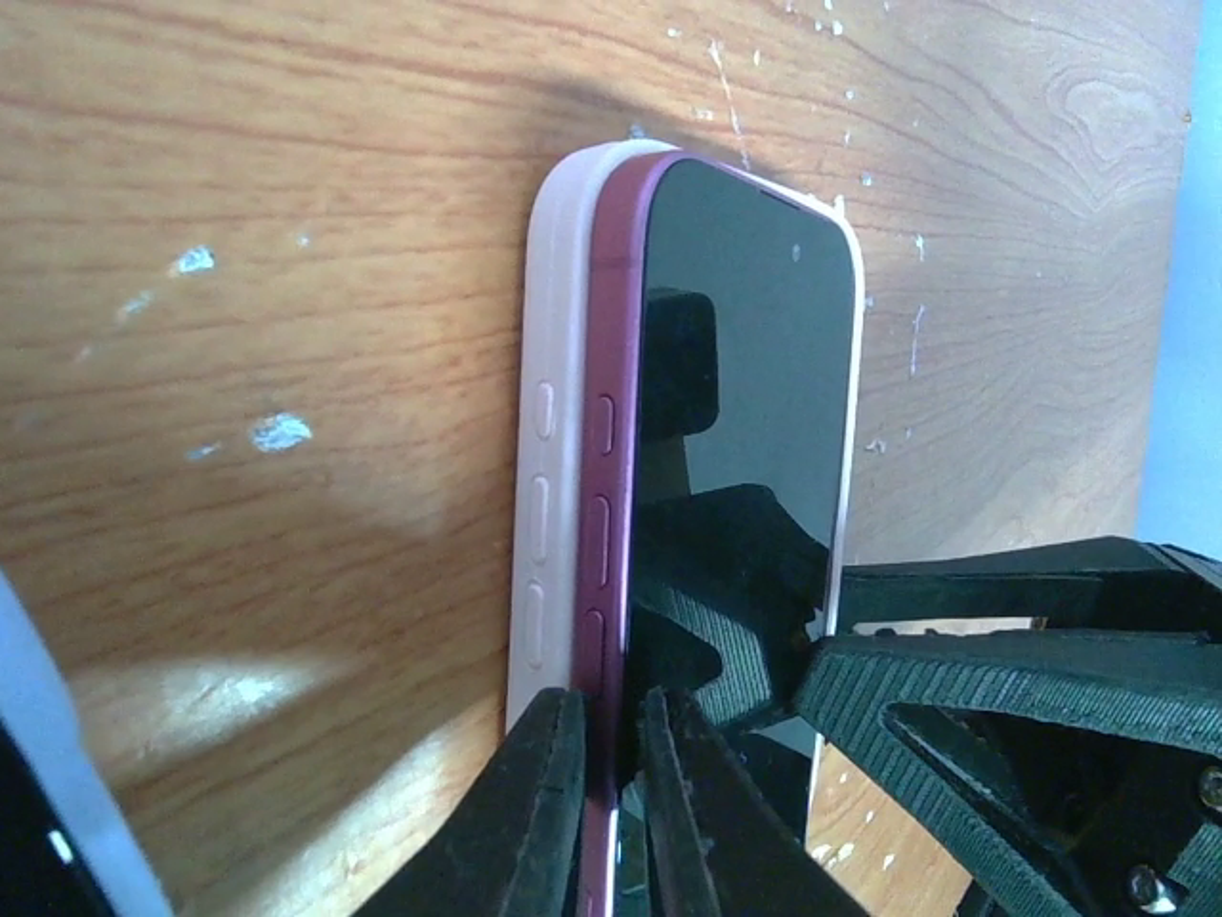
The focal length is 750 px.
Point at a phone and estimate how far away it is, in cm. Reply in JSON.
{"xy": [562, 218], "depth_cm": 9.3}
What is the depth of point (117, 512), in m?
0.067
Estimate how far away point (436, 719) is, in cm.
9.7
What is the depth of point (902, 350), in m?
0.191
